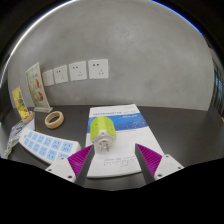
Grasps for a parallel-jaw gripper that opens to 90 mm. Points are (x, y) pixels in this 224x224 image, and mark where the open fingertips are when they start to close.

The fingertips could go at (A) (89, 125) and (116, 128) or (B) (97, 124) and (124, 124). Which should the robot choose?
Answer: A

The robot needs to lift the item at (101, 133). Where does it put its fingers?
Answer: [[86, 134], [118, 130]]

